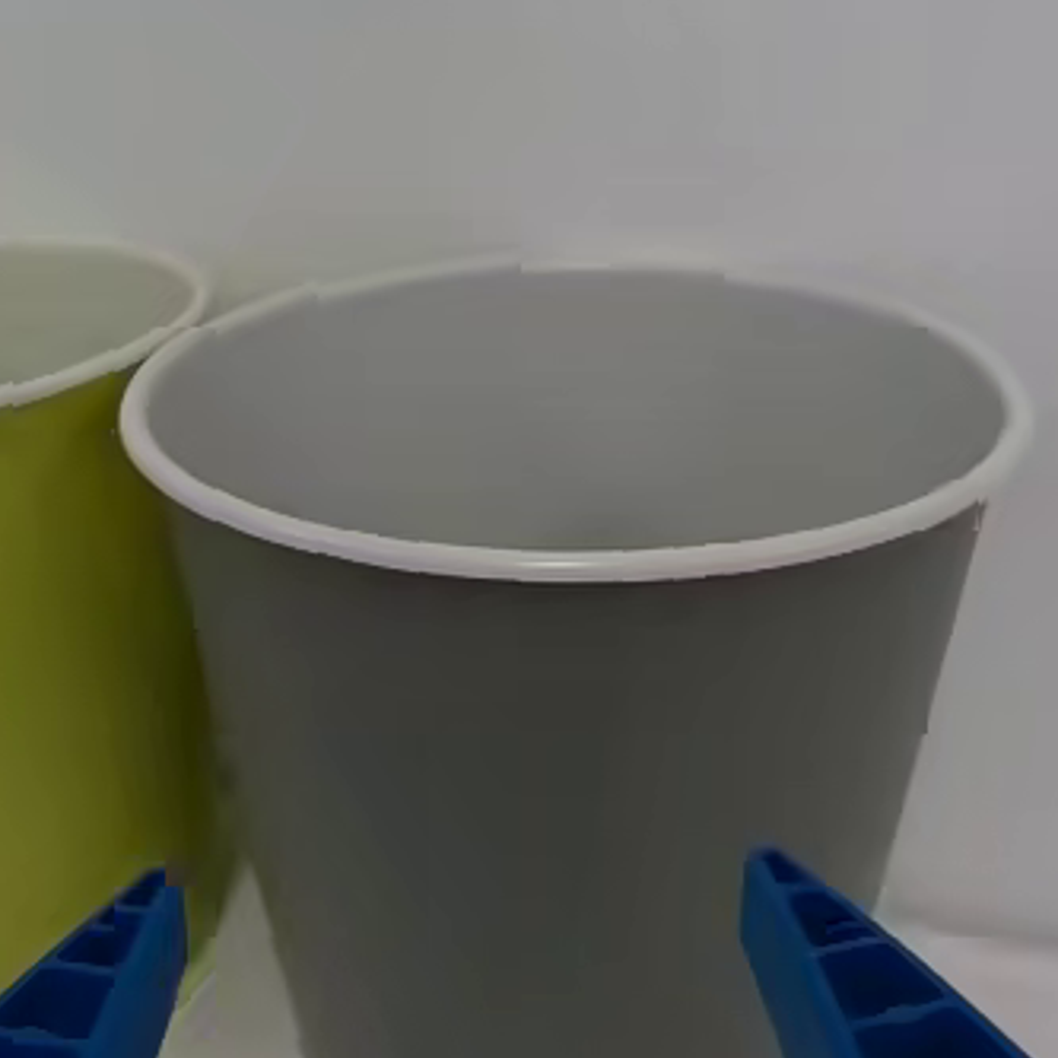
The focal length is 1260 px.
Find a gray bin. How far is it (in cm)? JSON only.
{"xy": [583, 849], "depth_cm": 24.8}
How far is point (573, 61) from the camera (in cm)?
36.0
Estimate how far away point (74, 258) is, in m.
0.428
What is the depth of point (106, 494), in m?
0.322
